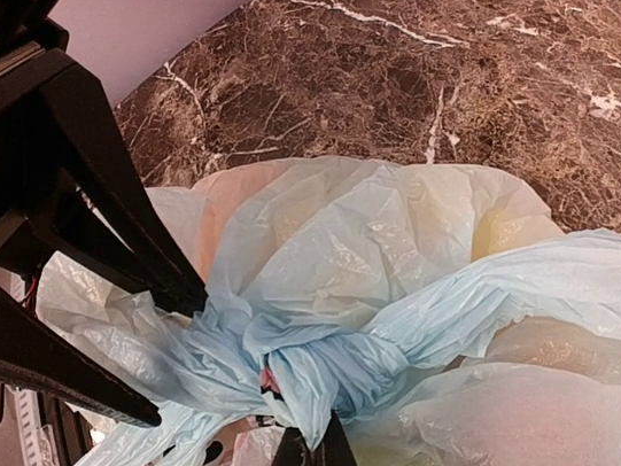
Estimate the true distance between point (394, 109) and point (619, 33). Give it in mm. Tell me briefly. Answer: Around 198 mm, point to point.
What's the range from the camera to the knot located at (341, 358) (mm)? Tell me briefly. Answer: 96 mm.
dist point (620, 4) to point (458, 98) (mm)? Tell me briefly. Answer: About 188 mm apart.
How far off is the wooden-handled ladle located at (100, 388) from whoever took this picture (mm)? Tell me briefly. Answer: I can't tell, because I don't see any wooden-handled ladle.
